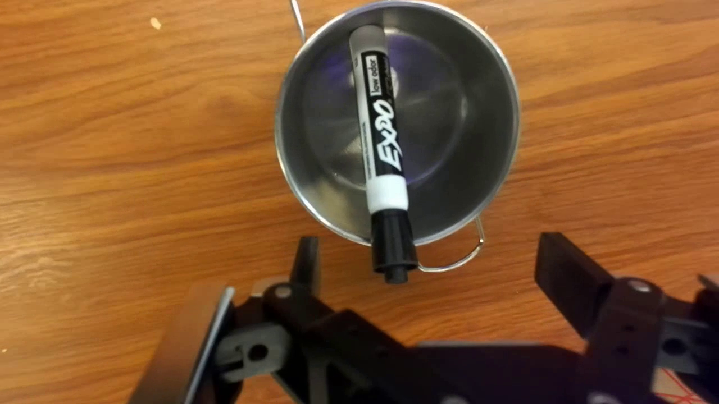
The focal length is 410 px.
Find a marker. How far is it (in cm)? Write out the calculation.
Location: (388, 201)
Edges: (363, 157), (401, 151)
Span in the image = sqrt((401 - 363)^2 + (157 - 151)^2) = 38 px
True span: about 1.8 cm
Distance from the camera = focal length * true span / span in the image = 410 * 1.8 / 38 = 19.4 cm
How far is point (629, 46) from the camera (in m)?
0.220
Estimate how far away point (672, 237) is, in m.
0.254
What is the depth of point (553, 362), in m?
0.085
